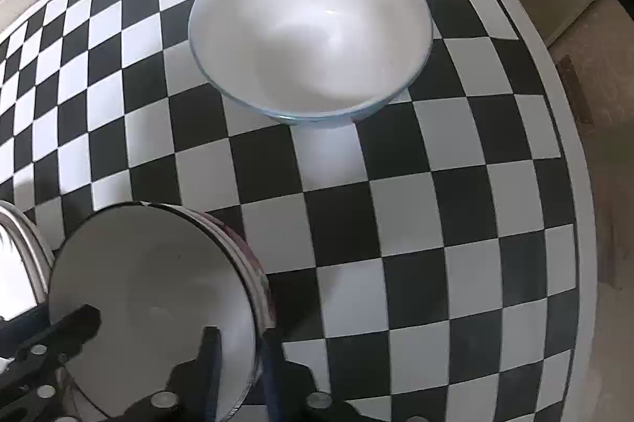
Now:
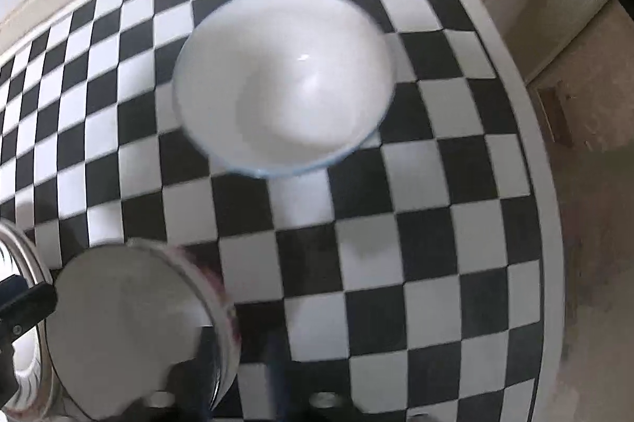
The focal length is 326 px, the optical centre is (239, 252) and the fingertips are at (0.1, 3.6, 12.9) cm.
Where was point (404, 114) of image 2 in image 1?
[433, 70]
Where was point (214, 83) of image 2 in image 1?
[233, 34]
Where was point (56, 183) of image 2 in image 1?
[57, 157]
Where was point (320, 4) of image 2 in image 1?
out of view
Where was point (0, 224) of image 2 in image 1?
out of view
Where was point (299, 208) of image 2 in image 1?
[329, 166]
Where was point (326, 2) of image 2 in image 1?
out of view
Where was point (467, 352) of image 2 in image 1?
[507, 321]
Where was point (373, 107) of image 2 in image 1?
[410, 56]
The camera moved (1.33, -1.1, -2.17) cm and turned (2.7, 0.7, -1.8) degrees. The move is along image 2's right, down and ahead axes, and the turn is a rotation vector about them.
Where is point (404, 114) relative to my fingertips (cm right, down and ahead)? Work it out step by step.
Same point in image 1: (433, 70)
Lens distortion: too large to triangulate
Depth by eye ≈ 18.1 cm
Right of the camera ≈ 10.9 cm
Down from the camera ≈ -9.1 cm
Offset = (right, down, depth) - fingertips = (10.9, -9.1, 18.1) - (0.1, 3.6, 12.9) = (10.8, -12.7, 5.2) cm
Between the fingers? no
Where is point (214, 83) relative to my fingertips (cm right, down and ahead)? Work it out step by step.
Same point in image 1: (233, 34)
Lens distortion: too large to triangulate
Depth by eye ≈ 18.3 cm
Right of the camera ≈ -1.5 cm
Down from the camera ≈ -10.5 cm
Offset = (right, down, depth) - fingertips = (-1.5, -10.5, 18.3) - (0.1, 3.6, 12.9) = (-1.6, -14.1, 5.4) cm
Between the fingers? no
